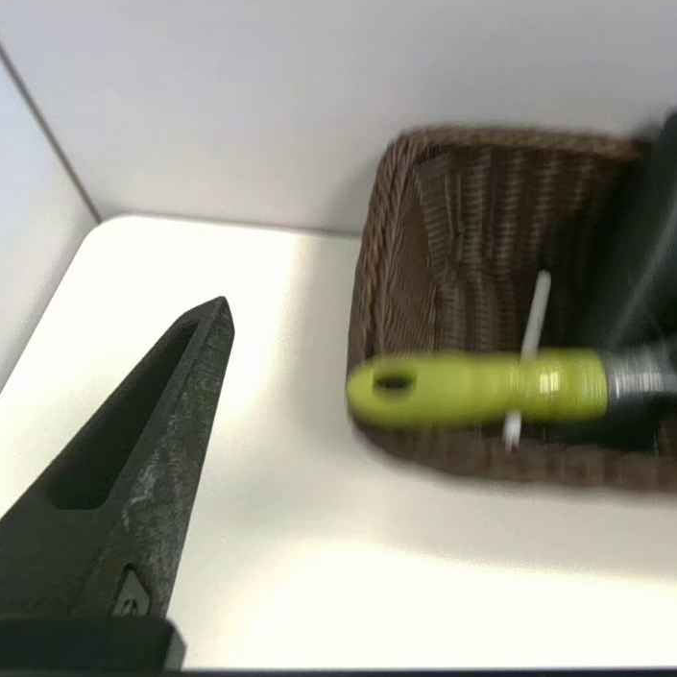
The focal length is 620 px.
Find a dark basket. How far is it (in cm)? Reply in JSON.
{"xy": [487, 198], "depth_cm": 36.8}
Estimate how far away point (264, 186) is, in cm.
41.2
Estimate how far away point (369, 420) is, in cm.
25.1
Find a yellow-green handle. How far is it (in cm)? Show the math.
Position in the image: (419, 390)
Opposite edges: (475, 355), (478, 423)
Apparent span = sqrt((478 - 475)**2 + (423 - 355)**2) = 68 px
Actual span ~ 2.8 cm
Depth = focal length * actual span / apparent span = 620 * 2.8 / 68 = 25.5 cm
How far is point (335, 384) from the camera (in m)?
0.375
